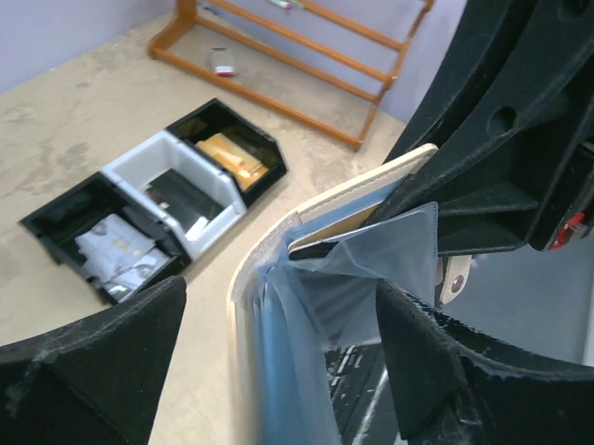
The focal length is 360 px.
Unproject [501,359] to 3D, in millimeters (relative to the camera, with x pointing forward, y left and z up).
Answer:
(69, -39, -26)

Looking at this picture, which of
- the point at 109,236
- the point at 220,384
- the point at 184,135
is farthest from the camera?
the point at 184,135

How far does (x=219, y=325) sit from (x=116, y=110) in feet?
1.50

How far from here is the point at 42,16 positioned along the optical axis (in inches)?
24.79

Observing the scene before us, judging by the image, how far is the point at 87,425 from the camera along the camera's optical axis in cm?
8.0

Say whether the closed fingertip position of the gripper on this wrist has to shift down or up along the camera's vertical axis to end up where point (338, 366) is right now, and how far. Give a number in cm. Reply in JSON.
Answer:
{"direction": "down", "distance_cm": 18.2}

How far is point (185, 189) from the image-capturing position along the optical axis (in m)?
0.60

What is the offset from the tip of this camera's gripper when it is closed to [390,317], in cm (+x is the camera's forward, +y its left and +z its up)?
(-2.1, -3.9, -0.8)

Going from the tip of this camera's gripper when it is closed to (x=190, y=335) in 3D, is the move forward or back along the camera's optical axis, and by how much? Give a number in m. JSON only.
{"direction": "forward", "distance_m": 0.353}

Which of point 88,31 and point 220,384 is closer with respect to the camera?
point 220,384

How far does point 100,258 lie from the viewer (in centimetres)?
50.5

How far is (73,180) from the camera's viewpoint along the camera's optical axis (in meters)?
0.58

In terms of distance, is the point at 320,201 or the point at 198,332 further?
the point at 198,332

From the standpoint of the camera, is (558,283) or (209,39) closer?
(558,283)

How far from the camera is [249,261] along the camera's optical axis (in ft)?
0.43

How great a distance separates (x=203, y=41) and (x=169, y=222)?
1.798ft

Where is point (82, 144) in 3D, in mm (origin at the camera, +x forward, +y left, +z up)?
(618, 380, 141)

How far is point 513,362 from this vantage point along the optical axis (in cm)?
6.7

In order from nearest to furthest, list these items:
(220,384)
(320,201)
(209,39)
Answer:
(320,201) → (220,384) → (209,39)

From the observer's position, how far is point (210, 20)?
84.1cm

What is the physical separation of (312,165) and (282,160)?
96mm

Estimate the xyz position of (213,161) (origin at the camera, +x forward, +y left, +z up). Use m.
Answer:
(0.565, 0.139, 0.100)

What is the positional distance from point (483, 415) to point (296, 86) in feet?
2.80

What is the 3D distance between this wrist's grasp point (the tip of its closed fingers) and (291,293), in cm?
0.8

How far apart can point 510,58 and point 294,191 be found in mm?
573

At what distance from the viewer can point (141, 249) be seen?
1.728 ft

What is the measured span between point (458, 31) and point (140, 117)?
674 mm
